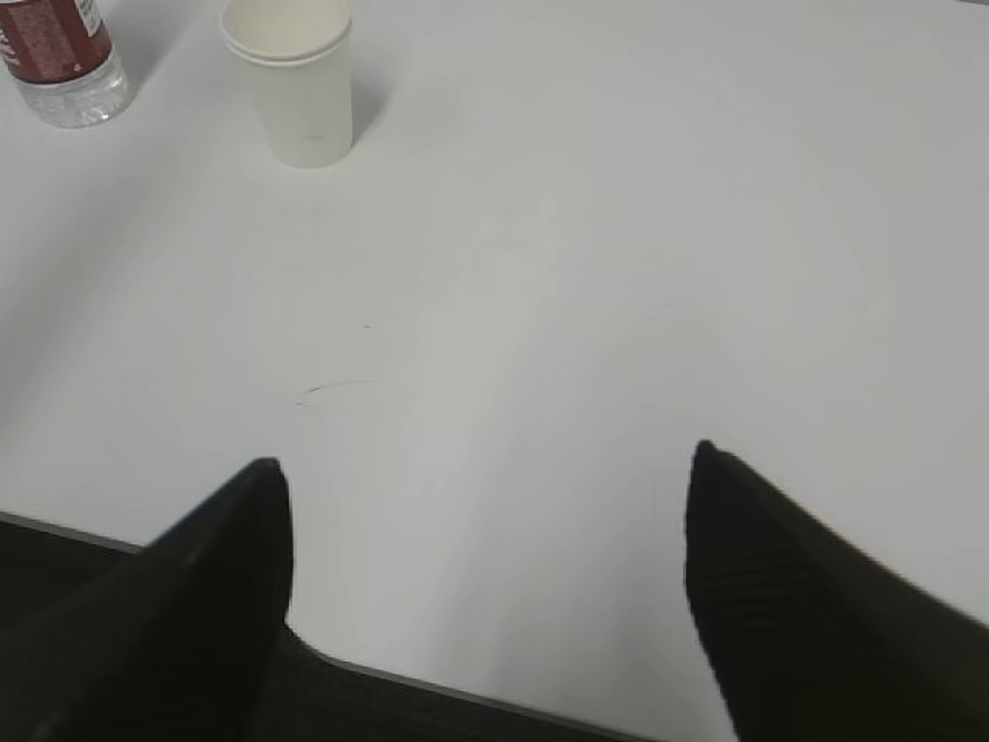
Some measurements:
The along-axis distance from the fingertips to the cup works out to 34.6 cm.
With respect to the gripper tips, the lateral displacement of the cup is 10.0 cm to the left.
